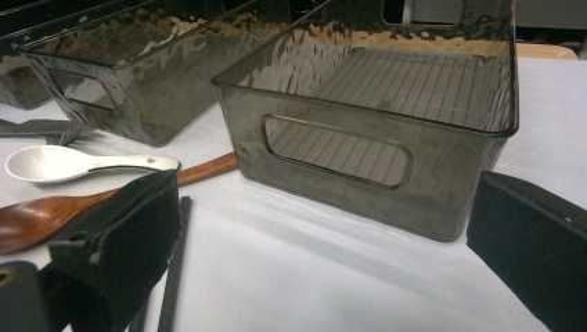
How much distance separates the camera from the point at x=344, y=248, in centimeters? Approximately 17.1 centimeters.
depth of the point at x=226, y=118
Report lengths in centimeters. Close to 19.0 centimeters.
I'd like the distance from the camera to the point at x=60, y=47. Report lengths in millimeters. It's roughly 306 millimeters from the lens.
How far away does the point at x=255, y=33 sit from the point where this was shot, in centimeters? 34.1 centimeters.
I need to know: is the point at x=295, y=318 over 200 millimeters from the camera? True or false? false
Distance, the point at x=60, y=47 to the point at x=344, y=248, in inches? ~13.5 inches
